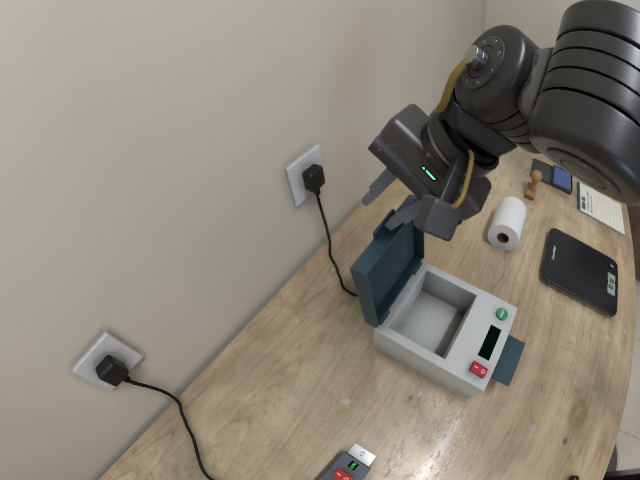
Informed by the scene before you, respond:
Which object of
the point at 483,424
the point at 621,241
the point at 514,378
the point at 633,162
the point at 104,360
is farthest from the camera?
the point at 621,241

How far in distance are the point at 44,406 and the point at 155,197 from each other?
35.2 centimetres

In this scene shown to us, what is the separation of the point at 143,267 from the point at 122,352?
0.435 ft

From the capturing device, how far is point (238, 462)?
352 mm

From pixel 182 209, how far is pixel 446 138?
0.304m

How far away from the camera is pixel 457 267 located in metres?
0.534

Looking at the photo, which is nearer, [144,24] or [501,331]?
[144,24]

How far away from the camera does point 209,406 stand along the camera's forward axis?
1.378 ft

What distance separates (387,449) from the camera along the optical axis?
344 millimetres

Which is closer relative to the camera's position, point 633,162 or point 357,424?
point 633,162

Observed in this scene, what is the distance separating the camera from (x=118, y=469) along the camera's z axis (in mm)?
328

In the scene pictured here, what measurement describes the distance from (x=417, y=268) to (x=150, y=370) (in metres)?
0.469

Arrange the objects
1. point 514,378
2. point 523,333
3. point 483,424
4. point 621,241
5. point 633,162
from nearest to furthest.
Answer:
point 633,162
point 483,424
point 514,378
point 523,333
point 621,241

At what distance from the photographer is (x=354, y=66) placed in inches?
18.51

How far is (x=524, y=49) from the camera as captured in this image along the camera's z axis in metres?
0.107

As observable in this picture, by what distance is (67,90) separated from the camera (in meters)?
0.165

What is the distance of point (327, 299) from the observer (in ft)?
1.755

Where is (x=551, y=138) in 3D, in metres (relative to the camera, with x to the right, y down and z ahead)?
(0.099, -0.043, 0.090)

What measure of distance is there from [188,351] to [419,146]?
0.464m

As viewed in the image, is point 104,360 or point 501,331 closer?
point 104,360

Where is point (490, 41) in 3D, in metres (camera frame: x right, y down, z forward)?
(0.109, -0.127, 0.131)

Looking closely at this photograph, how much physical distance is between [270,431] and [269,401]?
5.2cm

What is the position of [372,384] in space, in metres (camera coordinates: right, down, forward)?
(0.084, 0.232, 0.418)
